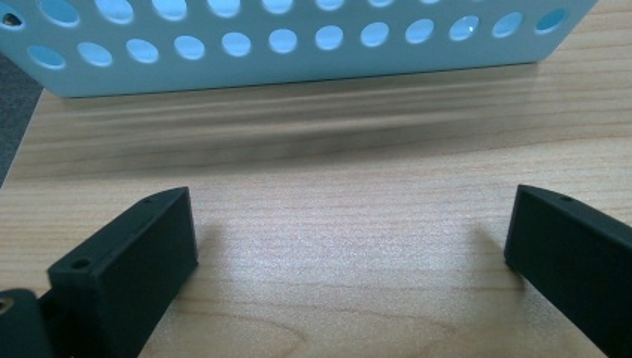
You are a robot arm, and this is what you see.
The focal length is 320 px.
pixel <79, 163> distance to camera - 114 mm
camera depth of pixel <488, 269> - 96 mm
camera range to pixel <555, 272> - 71 mm
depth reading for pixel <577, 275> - 65 mm
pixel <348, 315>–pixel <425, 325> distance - 22 mm
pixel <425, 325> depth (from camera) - 90 mm
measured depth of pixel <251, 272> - 97 mm
